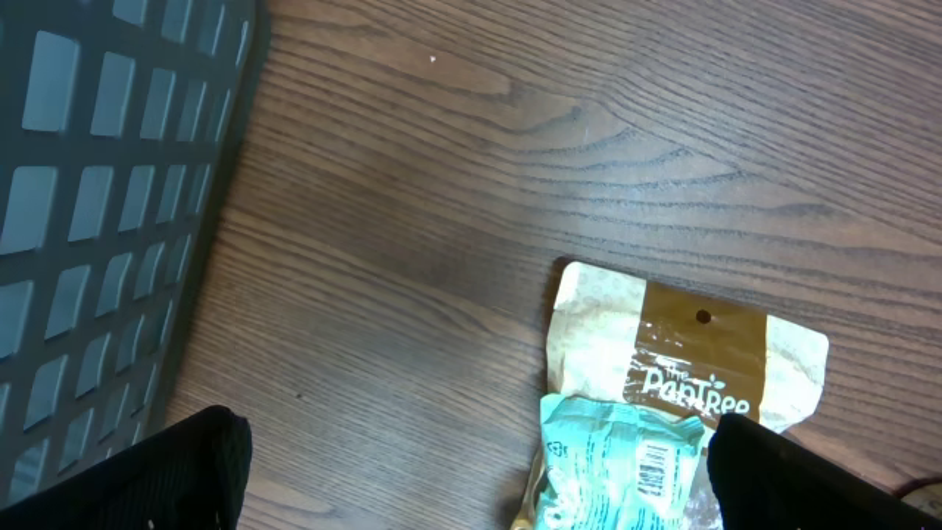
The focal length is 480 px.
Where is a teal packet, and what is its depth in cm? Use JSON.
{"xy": [623, 455], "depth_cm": 23.6}
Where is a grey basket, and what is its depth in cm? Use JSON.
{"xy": [122, 83], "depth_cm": 14.9}
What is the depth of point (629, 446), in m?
0.235
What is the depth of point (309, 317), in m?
0.286
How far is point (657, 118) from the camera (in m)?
0.253
